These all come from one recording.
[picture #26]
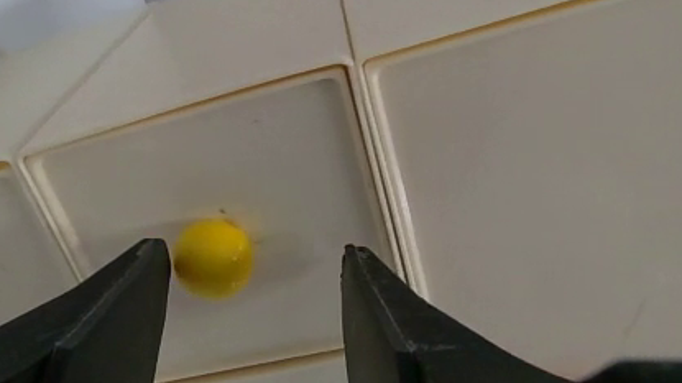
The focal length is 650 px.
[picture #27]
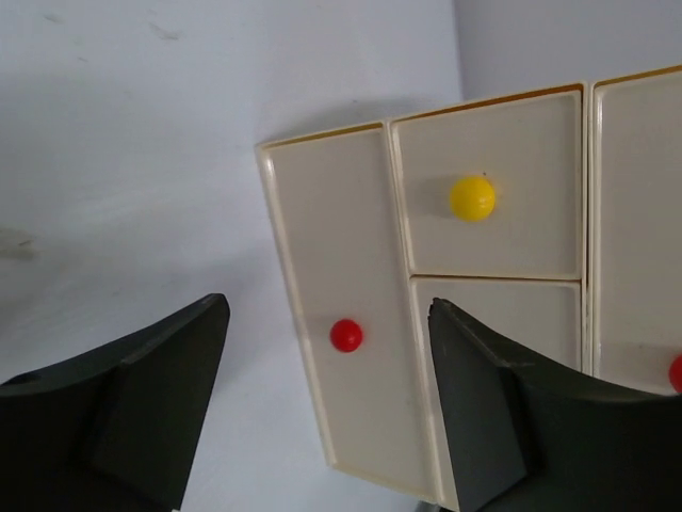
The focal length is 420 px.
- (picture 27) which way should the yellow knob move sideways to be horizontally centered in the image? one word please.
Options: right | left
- left
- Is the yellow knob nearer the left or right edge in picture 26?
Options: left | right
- left
